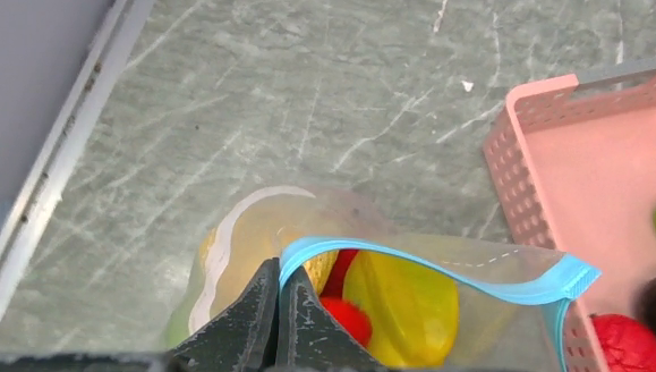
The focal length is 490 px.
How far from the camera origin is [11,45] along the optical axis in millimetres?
408

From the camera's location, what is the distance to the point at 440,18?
512mm

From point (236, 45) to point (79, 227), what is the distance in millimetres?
226

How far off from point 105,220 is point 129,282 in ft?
0.20

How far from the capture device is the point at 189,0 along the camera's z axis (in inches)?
19.66

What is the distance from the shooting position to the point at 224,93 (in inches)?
18.53

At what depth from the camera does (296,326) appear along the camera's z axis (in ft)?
0.30

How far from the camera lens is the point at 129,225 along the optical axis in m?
0.43

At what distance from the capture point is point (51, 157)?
457mm

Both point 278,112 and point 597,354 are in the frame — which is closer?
point 597,354

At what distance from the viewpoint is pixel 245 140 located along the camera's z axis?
1.501 feet

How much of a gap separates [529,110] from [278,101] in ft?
0.73

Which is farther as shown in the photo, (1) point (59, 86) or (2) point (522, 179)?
(1) point (59, 86)

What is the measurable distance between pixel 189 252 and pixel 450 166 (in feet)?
0.82

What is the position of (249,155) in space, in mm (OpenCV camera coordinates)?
(-73, -27, 453)

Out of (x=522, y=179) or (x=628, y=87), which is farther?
(x=628, y=87)

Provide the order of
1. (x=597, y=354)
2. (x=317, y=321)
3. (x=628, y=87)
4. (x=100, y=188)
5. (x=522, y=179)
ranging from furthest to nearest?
(x=628, y=87) > (x=100, y=188) > (x=522, y=179) > (x=597, y=354) > (x=317, y=321)

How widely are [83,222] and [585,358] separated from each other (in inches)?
16.62

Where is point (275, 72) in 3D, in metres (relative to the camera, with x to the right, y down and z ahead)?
(-0.051, -0.110, 0.481)

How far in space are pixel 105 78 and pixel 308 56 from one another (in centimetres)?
20.1

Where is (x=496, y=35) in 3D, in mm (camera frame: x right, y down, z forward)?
(170, -152, 511)

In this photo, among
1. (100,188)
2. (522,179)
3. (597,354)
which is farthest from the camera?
(100,188)

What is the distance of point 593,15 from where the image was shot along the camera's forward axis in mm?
527
